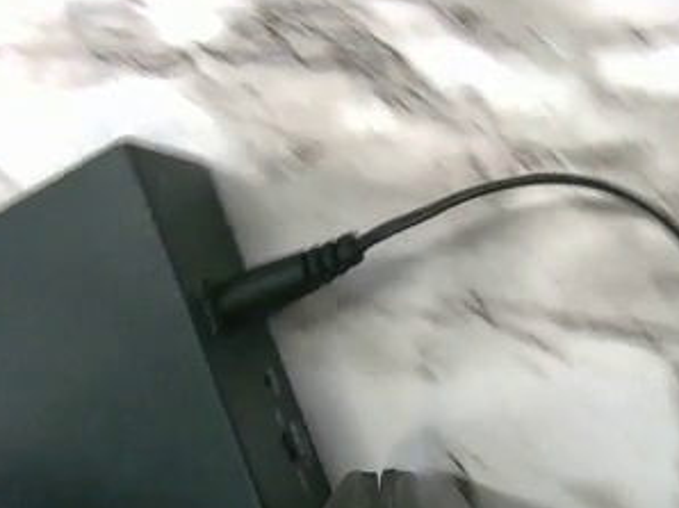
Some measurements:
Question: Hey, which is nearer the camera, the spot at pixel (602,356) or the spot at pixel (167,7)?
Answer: spot at pixel (602,356)

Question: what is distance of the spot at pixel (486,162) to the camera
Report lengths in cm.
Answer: 15.0

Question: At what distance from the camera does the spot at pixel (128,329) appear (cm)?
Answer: 14.2

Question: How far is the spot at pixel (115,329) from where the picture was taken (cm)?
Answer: 14.3

